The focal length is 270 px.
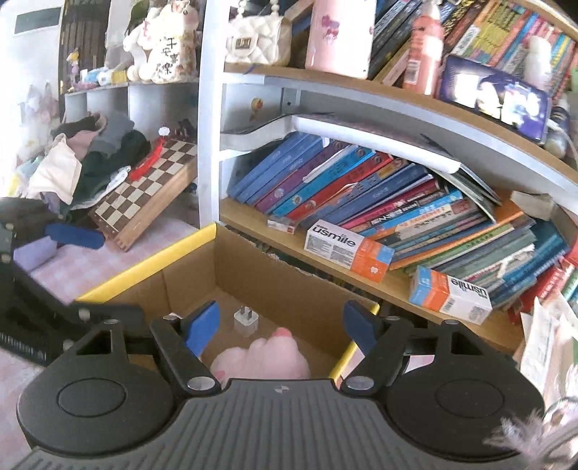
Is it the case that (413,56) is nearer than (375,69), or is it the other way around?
(413,56)

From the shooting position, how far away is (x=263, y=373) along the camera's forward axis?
23.9 cm

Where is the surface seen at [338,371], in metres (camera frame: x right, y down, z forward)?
(0.048, 0.106, 0.197)

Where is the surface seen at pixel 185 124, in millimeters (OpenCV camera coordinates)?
(-263, -324, 676)

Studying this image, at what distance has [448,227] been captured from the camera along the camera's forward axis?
369 mm

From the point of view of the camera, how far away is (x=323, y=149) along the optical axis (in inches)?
16.93

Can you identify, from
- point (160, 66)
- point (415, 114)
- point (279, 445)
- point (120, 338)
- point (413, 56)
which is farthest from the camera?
point (160, 66)

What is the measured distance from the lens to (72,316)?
105mm

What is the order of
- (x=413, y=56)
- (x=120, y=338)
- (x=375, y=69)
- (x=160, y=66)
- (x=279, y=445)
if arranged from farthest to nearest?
(x=160, y=66), (x=375, y=69), (x=413, y=56), (x=120, y=338), (x=279, y=445)

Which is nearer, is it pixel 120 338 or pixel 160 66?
pixel 120 338

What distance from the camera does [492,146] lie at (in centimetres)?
30.3

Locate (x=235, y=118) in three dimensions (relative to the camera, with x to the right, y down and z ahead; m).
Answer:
(-0.089, -0.248, 0.503)

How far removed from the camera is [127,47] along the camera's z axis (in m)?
0.355

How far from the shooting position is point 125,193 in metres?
0.488

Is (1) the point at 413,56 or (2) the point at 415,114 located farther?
(2) the point at 415,114

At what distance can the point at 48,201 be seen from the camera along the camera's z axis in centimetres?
42.4

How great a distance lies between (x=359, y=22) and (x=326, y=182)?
27.0 centimetres

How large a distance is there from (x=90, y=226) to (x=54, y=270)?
5.62 inches

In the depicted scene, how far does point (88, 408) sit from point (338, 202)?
0.452 meters

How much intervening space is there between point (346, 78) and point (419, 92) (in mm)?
95

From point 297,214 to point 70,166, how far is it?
1.660 ft

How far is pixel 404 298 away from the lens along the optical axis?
0.386 metres

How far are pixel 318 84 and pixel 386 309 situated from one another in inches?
15.90
